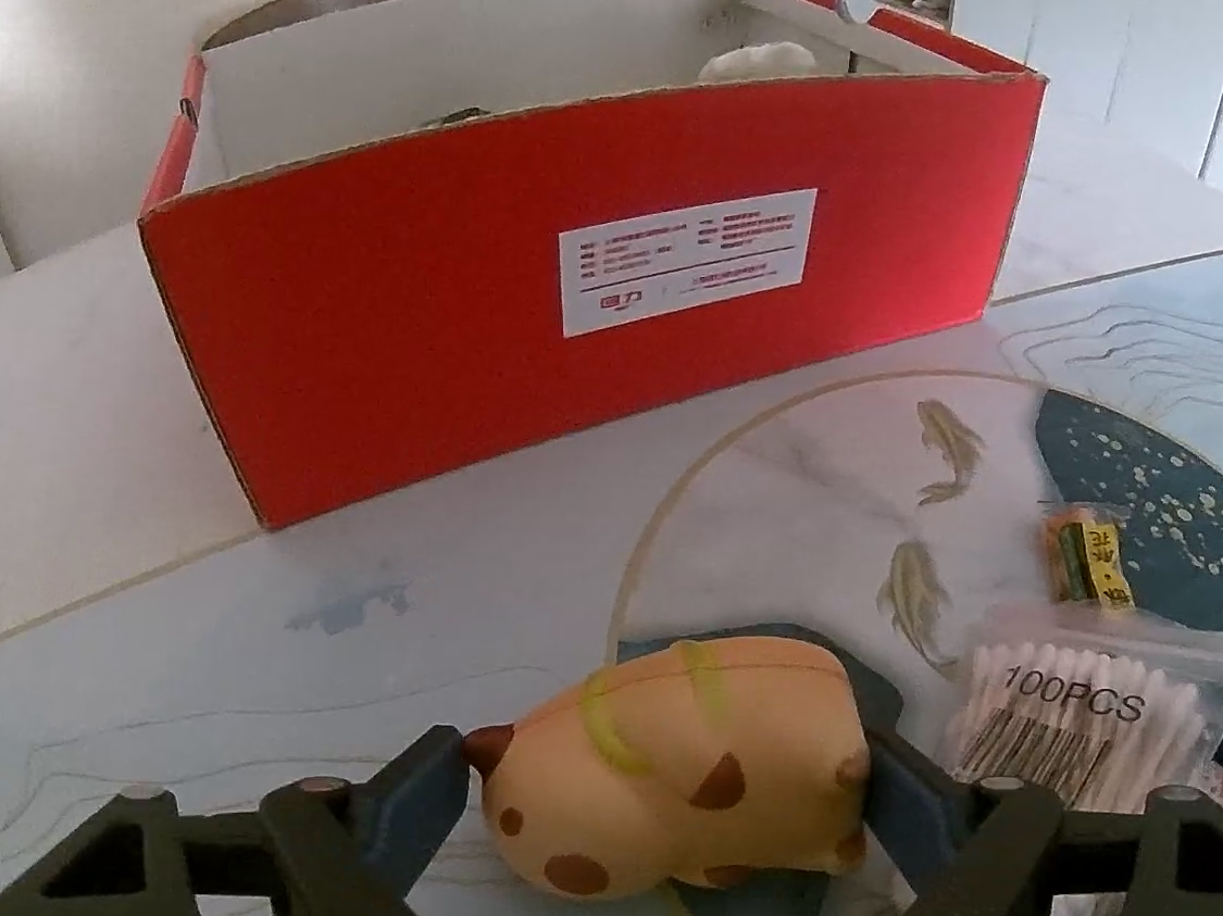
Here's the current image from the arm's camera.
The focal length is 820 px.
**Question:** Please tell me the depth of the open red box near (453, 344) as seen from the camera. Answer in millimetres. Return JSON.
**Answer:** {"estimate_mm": 207}

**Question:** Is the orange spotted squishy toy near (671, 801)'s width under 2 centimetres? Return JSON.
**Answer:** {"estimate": false}

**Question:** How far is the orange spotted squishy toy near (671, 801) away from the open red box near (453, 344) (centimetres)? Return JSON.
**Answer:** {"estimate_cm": 13}

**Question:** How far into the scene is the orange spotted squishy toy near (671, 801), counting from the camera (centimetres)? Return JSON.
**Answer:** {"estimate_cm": 13}

